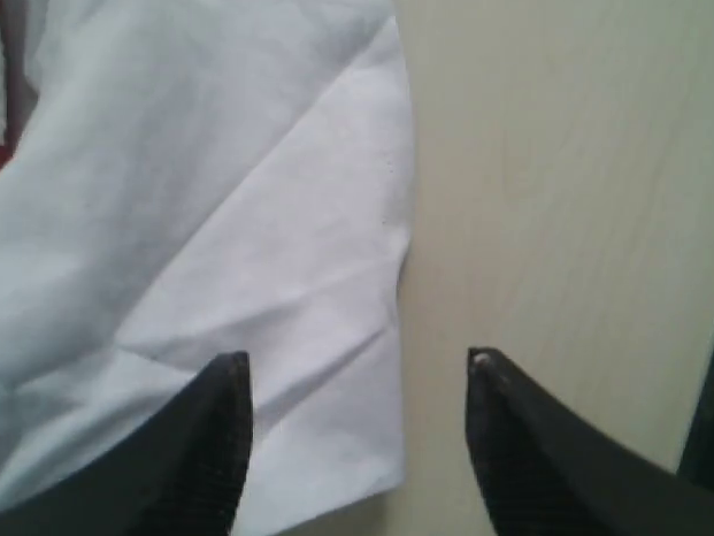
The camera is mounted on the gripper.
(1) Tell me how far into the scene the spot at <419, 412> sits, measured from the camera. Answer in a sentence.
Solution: In camera coordinates, the spot at <419, 412> has a depth of 8 in.
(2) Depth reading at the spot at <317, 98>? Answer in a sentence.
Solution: The image puts the spot at <317, 98> at a depth of 7 in.
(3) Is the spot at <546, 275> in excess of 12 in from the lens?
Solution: No.
